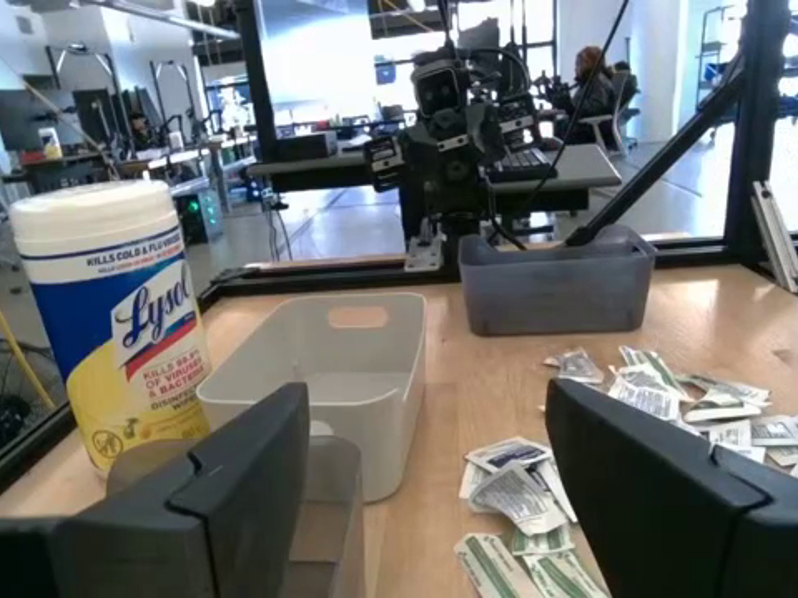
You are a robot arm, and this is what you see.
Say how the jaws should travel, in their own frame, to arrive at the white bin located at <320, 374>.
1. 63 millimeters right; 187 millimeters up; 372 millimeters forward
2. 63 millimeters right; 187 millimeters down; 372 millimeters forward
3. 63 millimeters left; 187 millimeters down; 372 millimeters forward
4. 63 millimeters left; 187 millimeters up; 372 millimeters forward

3.

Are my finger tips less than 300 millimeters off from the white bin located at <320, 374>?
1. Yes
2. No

2.

